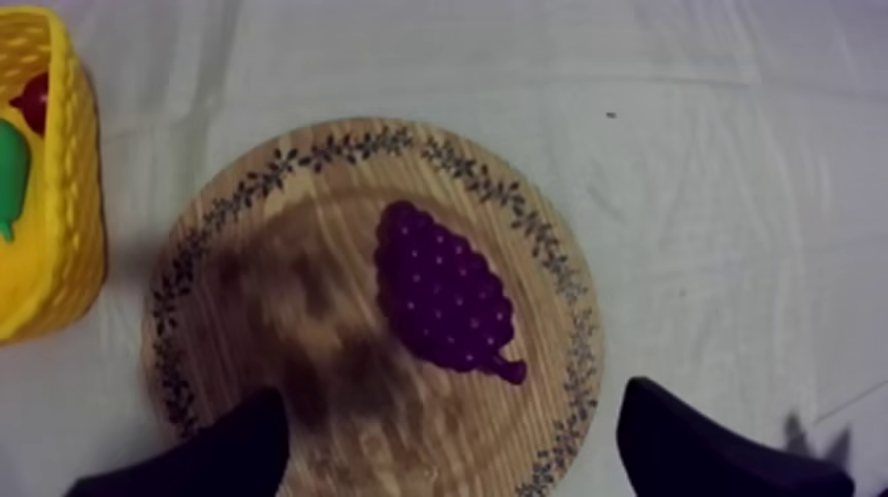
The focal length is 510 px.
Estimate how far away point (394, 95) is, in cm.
39.6
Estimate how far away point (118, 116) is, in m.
0.347
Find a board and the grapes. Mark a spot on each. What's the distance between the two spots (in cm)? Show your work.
Board: pixel (251, 317), depth ≈ 35.0 cm
Grapes: pixel (443, 291), depth ≈ 37.2 cm
Difference across the image ≈ 14.0 cm
Depth difference = 37.2 - 35.0 = 2.2 cm
Straight-line distance = sqrt(difference across the image^2 + depth difference^2) = sqrt(14.0^2 + 2.2^2) = 14.2 cm
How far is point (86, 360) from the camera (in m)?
0.323
